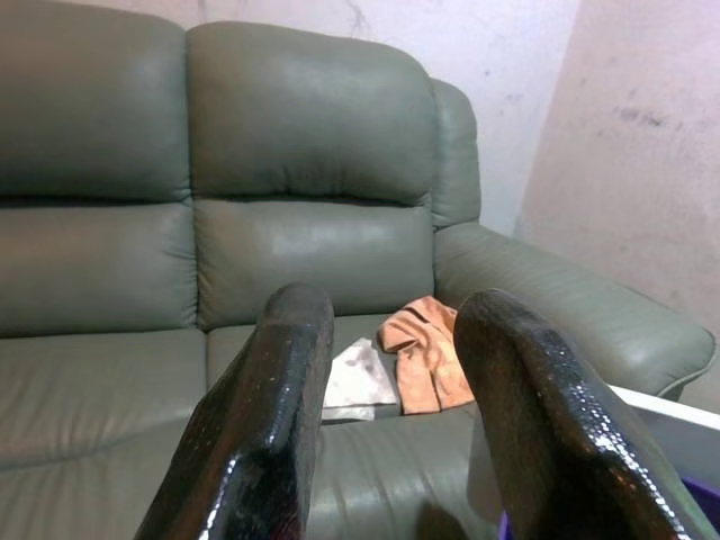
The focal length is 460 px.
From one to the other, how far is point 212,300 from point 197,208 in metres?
0.19

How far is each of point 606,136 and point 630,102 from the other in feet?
0.33

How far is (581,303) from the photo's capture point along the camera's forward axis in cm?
83.5

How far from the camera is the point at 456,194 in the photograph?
113.4 centimetres

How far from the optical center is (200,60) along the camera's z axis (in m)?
0.87

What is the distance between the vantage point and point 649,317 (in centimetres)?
80.9

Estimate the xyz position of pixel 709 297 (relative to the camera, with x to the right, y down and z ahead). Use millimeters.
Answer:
(789, 66, 1019)

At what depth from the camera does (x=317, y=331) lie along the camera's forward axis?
0.08 metres

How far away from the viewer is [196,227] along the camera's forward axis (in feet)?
2.99

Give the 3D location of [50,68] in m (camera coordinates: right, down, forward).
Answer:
(-0.554, -0.356, 0.805)

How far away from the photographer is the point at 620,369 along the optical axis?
0.73 meters

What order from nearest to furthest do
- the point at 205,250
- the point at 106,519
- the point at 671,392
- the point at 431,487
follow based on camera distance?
the point at 106,519, the point at 431,487, the point at 671,392, the point at 205,250

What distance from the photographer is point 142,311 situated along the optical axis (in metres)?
0.85

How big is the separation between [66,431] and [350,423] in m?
0.39

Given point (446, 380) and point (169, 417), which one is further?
point (446, 380)

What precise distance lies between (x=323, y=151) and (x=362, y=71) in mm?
195

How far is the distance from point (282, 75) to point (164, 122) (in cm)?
24.2

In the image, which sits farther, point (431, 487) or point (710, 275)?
point (710, 275)

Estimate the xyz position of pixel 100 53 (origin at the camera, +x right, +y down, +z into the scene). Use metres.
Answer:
(-0.476, -0.393, 0.825)

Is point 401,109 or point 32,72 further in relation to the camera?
point 401,109

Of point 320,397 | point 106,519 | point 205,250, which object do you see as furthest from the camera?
point 205,250

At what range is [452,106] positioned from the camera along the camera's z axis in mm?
1150

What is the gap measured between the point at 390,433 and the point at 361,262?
40.6cm
